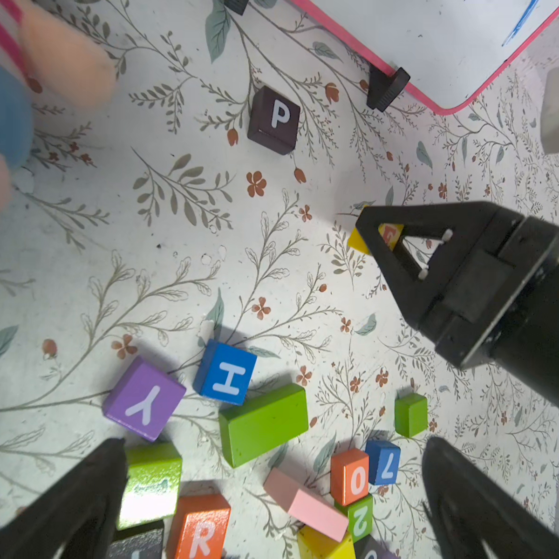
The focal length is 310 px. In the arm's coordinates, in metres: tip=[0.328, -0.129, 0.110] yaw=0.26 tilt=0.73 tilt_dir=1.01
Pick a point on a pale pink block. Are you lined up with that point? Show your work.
Pale pink block: at (299, 501)
Where the gripper would land, going straight down: (184, 370)
Gap right in the picture ≈ 0.063 m
Gap up in the picture ≈ -0.080 m
Picture right, in the arm's axes = (cos(yaw), sin(yaw)) = (cos(0.26), sin(0.26)) = (0.966, 0.257)
Picture up, in the arm's axes = (-sin(yaw), cos(yaw)) = (-0.257, 0.966)
Move = gap right · picture right + gap up · picture up = 0.063 · (0.966, 0.257) + (-0.080) · (-0.257, 0.966) = (0.081, -0.061) m
New position = tip + move = (0.328, -0.129) + (0.081, -0.061) = (0.409, -0.190) m
Length of the move = √(0.081² + (-0.061)²) = 0.101 m
Lined up (within 0.02 m)? 0.101 ≥ 0.02, so no
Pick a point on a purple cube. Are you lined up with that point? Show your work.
Purple cube: at (140, 404)
Where the gripper would land, going straight down: (184, 370)
Gap right in the picture ≈ -0.026 m
Gap up in the picture ≈ -0.009 m
Picture right, in the arm's axes = (cos(yaw), sin(yaw)) = (cos(0.26), sin(0.26)) = (0.966, 0.257)
Picture up, in the arm's axes = (-sin(yaw), cos(yaw)) = (-0.257, 0.966)
Move = gap right · picture right + gap up · picture up = -0.026 · (0.966, 0.257) + (-0.009) · (-0.257, 0.966) = (-0.023, -0.015) m
New position = tip + move = (0.328, -0.129) + (-0.023, -0.015) = (0.305, -0.144) m
Length of the move = √((-0.023)² + (-0.015)²) = 0.027 m
Lined up (within 0.02 m)? 0.027 ≥ 0.02, so no
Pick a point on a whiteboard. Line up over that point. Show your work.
Whiteboard: at (439, 37)
Where the gripper would land, going straight down: (184, 370)
Gap right in the picture ≈ 0.187 m
Gap up in the picture ≈ 0.227 m
Picture right, in the arm's axes = (cos(yaw), sin(yaw)) = (cos(0.26), sin(0.26)) = (0.966, 0.257)
Picture up, in the arm's axes = (-sin(yaw), cos(yaw)) = (-0.257, 0.966)
Move = gap right · picture right + gap up · picture up = 0.187 · (0.966, 0.257) + 0.227 · (-0.257, 0.966) = (0.122, 0.267) m
New position = tip + move = (0.328, -0.129) + (0.122, 0.267) = (0.450, 0.138) m
Length of the move = √(0.122² + 0.267²) = 0.294 m
Lined up before the move (within 0.02 m)? 0.294 ≥ 0.02, so no
